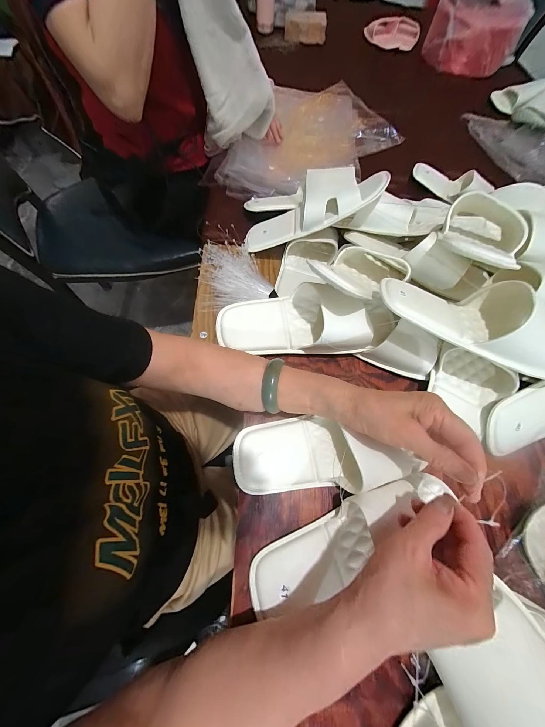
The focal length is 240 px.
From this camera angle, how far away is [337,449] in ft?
0.984

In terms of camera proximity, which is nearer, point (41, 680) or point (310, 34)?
point (41, 680)

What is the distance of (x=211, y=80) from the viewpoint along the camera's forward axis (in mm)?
490

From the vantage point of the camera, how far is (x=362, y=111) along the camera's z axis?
64.8cm

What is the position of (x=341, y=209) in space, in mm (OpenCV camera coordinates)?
(115, -258, 402)

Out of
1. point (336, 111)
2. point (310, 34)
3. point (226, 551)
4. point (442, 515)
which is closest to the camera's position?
point (442, 515)

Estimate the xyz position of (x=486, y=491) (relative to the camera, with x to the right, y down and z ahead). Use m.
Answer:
(0.268, 0.160, 0.304)

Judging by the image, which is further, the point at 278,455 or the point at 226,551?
the point at 226,551

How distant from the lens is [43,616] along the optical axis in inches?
8.87

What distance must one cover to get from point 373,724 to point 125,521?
0.287 meters

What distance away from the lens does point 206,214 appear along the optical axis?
1.972 feet

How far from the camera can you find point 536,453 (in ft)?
1.085

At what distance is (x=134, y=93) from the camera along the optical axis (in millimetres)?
400

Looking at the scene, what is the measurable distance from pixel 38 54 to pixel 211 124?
4.803ft

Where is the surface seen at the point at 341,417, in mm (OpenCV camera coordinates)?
(71, 55, 251)

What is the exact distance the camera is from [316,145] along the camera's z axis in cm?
59.6

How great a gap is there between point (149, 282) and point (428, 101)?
4.121 ft

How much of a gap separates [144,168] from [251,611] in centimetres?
83.5

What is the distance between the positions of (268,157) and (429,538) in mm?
747

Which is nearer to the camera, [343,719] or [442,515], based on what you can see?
[442,515]

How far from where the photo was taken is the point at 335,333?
311 millimetres

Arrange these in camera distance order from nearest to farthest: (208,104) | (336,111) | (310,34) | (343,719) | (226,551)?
1. (343,719)
2. (226,551)
3. (208,104)
4. (336,111)
5. (310,34)

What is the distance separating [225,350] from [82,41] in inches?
19.89
